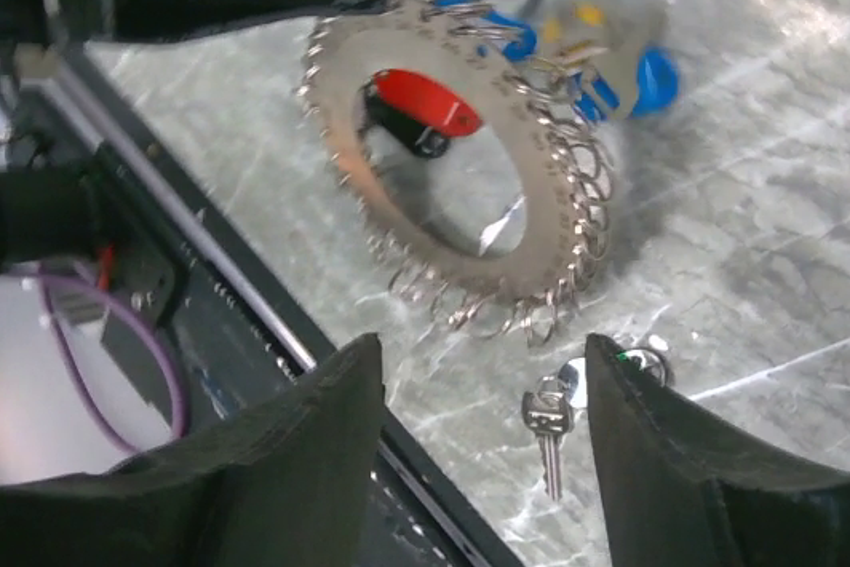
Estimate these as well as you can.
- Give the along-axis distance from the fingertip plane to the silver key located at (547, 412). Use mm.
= 52
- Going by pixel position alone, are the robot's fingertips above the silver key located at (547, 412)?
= yes
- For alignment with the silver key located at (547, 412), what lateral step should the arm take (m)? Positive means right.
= 0.025
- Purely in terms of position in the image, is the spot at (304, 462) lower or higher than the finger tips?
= lower
